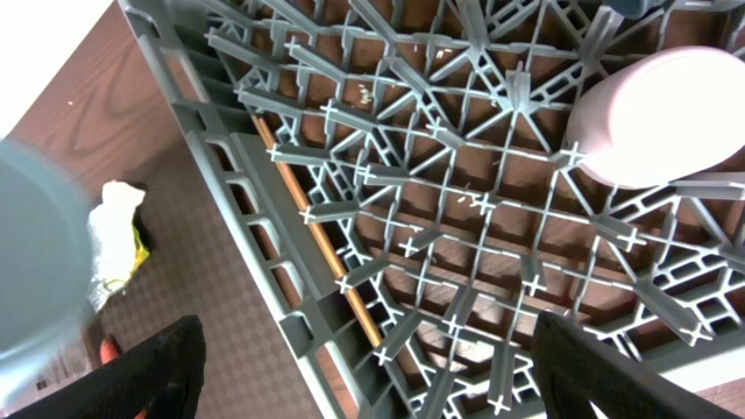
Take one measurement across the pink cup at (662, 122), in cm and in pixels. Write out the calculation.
True size ≈ 6.0 cm
Edges: (640, 60), (681, 177)
Apparent size = sqrt((681 - 640)^2 + (177 - 60)^2) = 124 px
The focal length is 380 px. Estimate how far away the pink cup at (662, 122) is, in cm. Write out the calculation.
Depth = focal length * true size / apparent size = 380 * 6.0 / 124 = 18.4 cm
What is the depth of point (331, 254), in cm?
32.9
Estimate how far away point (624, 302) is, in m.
0.270
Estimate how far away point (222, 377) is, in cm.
41.9
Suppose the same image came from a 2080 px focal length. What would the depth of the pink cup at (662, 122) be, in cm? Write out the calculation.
Depth = focal length * true size / apparent size = 2080 * 6.0 / 124 = 100.6 cm
